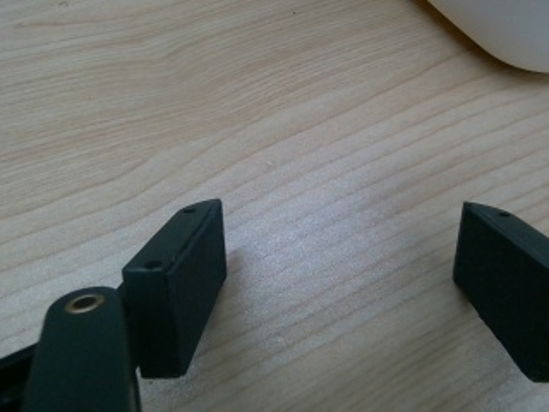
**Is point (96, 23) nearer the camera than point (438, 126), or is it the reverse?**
Point (438, 126)

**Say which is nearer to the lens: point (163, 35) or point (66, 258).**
Point (66, 258)

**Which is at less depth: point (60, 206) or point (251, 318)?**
Point (251, 318)

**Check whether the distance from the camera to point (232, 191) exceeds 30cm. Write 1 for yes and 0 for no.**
0

